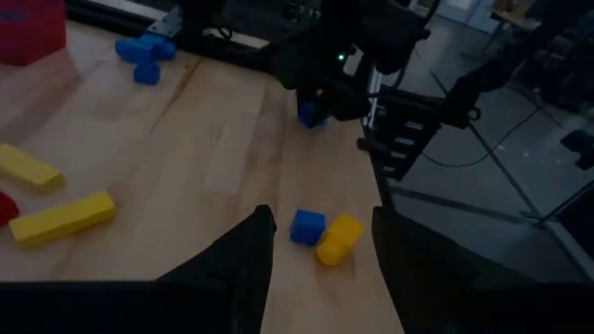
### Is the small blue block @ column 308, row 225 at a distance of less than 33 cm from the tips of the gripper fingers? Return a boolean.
true

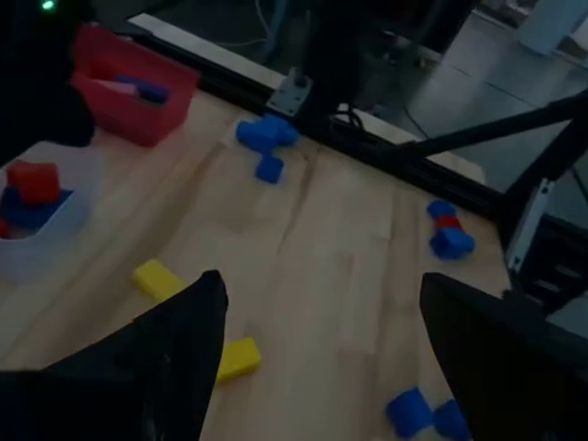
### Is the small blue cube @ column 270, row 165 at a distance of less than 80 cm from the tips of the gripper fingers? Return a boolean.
true

